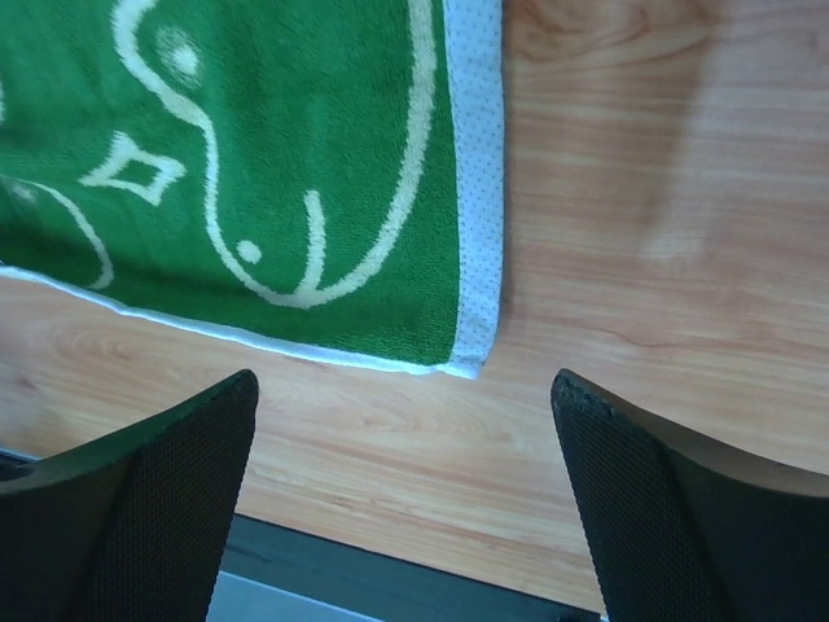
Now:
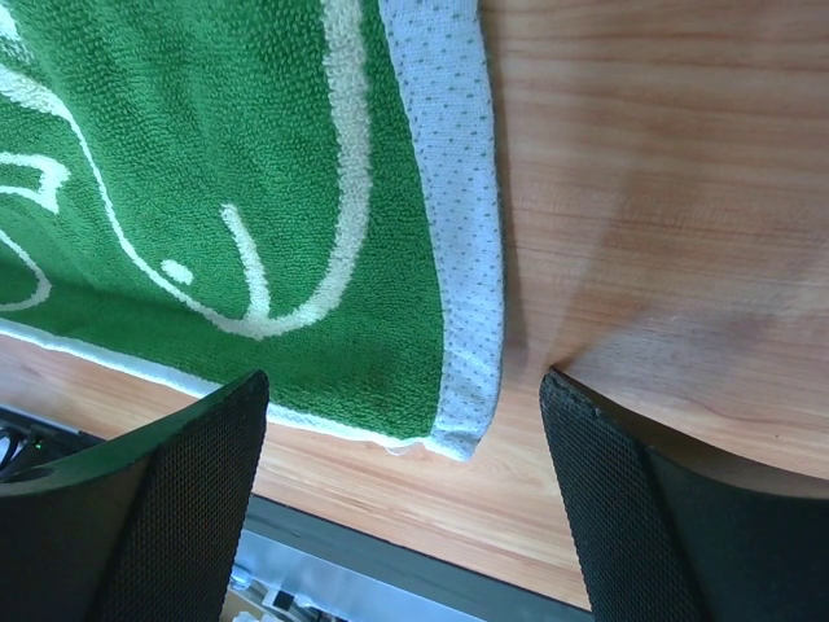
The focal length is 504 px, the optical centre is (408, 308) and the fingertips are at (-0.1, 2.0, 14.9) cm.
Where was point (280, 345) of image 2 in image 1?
[326, 310]
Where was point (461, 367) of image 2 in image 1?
[472, 305]
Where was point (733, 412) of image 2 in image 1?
[642, 340]
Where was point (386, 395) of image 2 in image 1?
[417, 332]
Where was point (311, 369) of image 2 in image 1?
[355, 322]
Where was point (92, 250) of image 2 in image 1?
[178, 236]
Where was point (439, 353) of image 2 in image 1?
[455, 297]
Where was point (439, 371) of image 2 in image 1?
[456, 310]
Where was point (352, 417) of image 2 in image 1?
[392, 351]
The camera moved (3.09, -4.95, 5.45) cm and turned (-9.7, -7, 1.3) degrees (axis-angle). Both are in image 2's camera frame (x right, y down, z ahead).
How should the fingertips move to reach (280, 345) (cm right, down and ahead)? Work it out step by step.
Match in image 1: (326, 310)
Lens distortion: small
Without the rotation = (326, 310) rotated by (9.7, 7, -1.3) degrees = (387, 225)
Parallax in y = 225 − 345 = -120 px
Pixels from centre = 225 − 308 = -83 px
Depth = (focal length × move down − pixels from centre × move ahead) ÷ parallax = (504 × (-4.95) − (-83) × 5.45) ÷ (-120) = (-2494.8 − (-452.35)) ÷ (-120) = -2042.45 ÷ (-120) = 17.0 cm
Right of the camera = (x − centre x) × depth ÷ focal length = (280 − 408) × 17.0 ÷ 504 = -4.3 cm
Down from the camera = (y − centre y) × depth ÷ focal length = (345 − 308) × 17.0 ÷ 504 = 1.2 cm
From the fingertips = (right, down, depth) − fingertips = (-4.3, 1.2, 17.0) − (-0.1, 2.0, 14.9) = (-4.2, -0.8, 2.1) cm
Between the fingers? no
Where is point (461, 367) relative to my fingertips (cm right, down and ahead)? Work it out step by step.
Match in image 1: (472, 305)
Lens distortion: small
Without the rotation = (472, 305) rotated by (9.7, 7, -1.3) degrees = (536, 215)
Parallax in y = 215 − 367 = -152 px
Pixels from centre = 215 − 308 = -93 px
Depth = (focal length × move down − pixels from centre × move ahead) ÷ parallax = (504 × (-4.95) − (-93) × 5.45) ÷ (-152) = (-2494.8 − (-506.85)) ÷ (-152) = -1987.95 ÷ (-152) = 13.1 cm
Right of the camera = (x − centre x) × depth ÷ focal length = (461 − 408) × 13.1 ÷ 504 = 1.4 cm
Down from the camera = (y − centre y) × depth ÷ focal length = (367 − 308) × 13.1 ÷ 504 = 1.5 cm
From the fingertips = (right, down, depth) − fingertips = (1.4, 1.5, 13.1) − (-0.1, 2.0, 14.9) = (1.5, -0.5, -1.8) cm
Between the fingers? maybe
